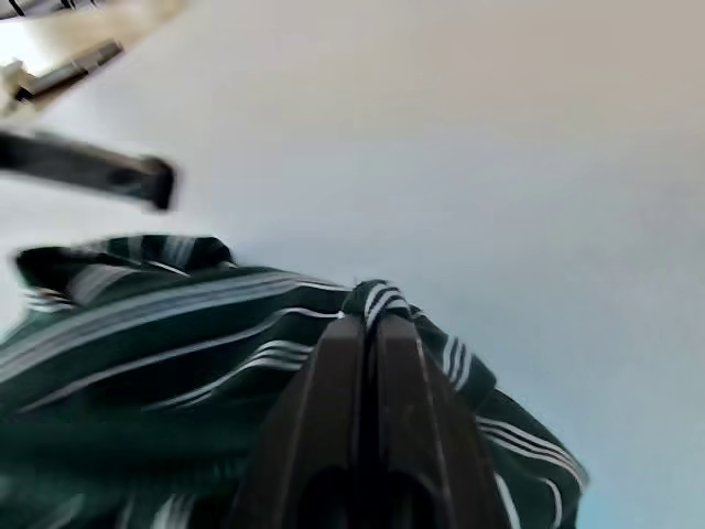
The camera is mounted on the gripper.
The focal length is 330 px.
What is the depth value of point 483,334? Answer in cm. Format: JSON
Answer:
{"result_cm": 14.8}
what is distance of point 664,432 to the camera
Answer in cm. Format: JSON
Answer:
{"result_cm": 11.9}
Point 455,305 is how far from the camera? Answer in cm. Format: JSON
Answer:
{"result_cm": 15.8}
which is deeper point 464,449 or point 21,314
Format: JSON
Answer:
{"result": "point 21,314"}
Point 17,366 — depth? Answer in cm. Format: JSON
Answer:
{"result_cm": 12.7}
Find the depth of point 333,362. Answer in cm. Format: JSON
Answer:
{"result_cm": 6.9}
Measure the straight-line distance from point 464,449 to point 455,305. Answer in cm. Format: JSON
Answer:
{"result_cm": 10.6}
